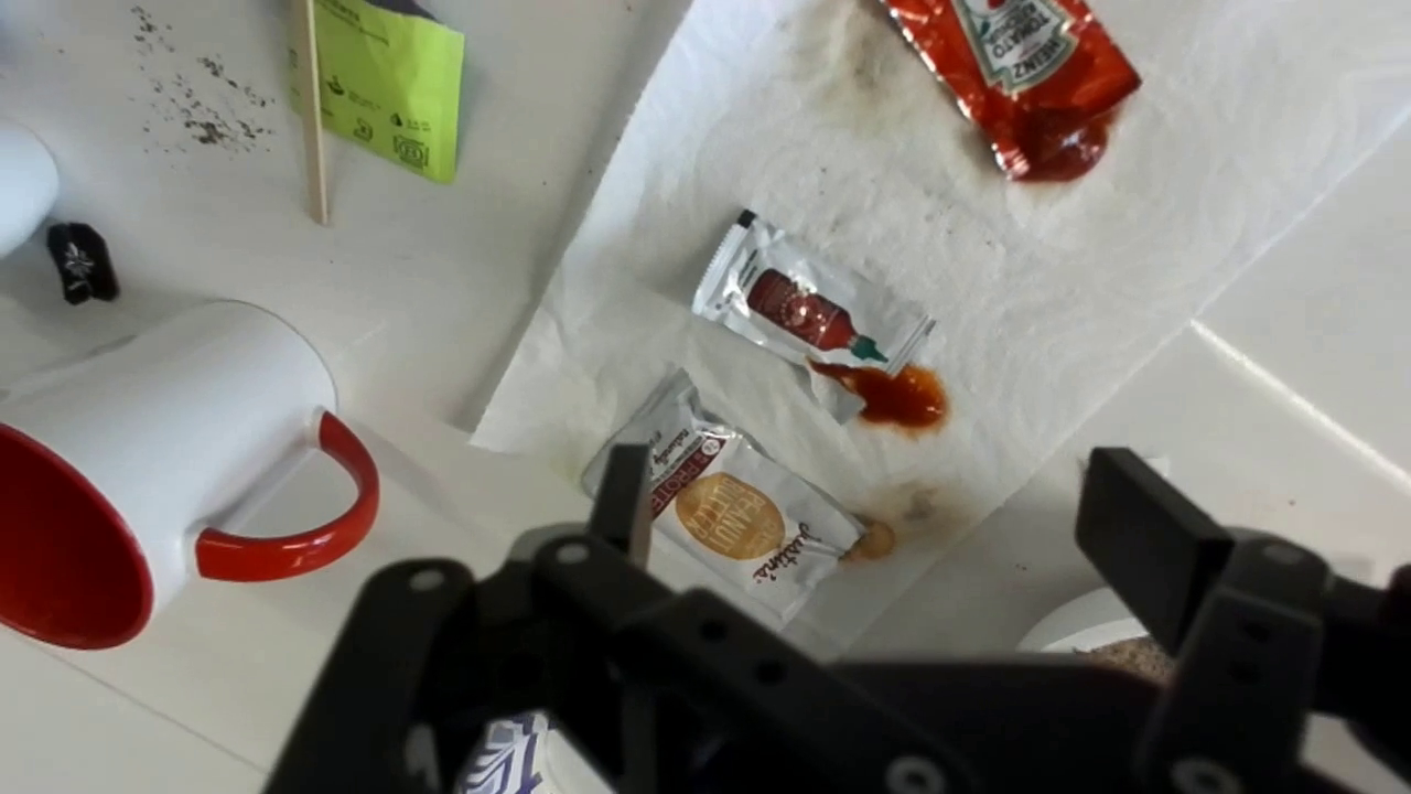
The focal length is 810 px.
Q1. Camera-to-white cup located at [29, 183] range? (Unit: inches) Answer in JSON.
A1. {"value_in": 11.5}

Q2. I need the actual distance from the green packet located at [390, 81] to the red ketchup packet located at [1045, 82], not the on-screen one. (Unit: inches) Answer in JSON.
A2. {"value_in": 7.5}

